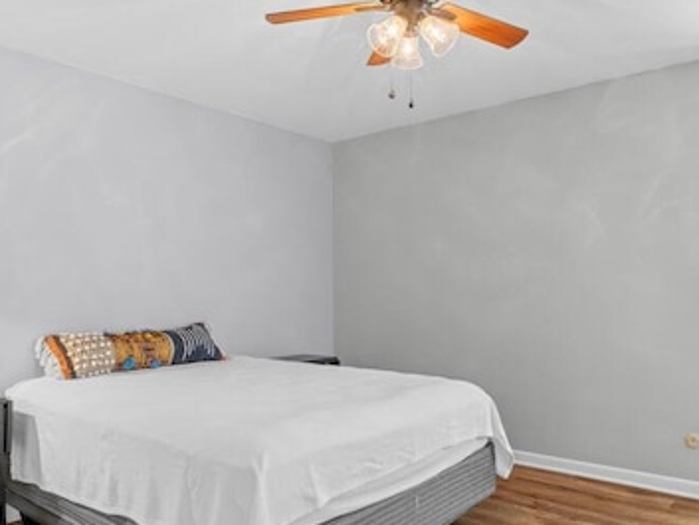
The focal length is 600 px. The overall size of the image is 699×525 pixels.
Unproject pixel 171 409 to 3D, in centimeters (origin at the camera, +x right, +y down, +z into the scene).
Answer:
(-71, 59, 240)

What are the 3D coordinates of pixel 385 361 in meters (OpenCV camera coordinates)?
(0.30, 0.81, 4.83)

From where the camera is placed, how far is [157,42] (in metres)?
3.20

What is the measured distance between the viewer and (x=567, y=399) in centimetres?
382

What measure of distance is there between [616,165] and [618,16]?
1.05 meters

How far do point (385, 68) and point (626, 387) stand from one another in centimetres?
242

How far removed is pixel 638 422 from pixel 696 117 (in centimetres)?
182

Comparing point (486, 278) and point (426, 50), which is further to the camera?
point (486, 278)

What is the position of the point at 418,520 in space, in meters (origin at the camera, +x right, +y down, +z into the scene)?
(0.29, 1.08, 2.44)

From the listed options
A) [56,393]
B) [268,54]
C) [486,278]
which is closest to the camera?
[56,393]

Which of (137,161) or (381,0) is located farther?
(137,161)

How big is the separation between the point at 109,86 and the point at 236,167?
1.03m

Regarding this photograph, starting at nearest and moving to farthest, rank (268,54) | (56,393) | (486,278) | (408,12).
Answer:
1. (408,12)
2. (56,393)
3. (268,54)
4. (486,278)

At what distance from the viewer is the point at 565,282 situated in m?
3.86

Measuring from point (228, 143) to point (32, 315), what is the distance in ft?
5.91

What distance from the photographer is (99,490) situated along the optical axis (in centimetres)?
234

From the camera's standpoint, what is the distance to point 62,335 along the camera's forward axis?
3334 mm

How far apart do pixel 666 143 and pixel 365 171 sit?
7.57 feet

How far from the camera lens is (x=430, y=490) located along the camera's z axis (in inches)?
99.6

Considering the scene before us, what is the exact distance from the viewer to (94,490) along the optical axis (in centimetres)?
237

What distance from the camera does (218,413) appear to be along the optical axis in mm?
2293

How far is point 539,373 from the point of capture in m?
3.96

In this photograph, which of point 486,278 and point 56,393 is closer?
point 56,393
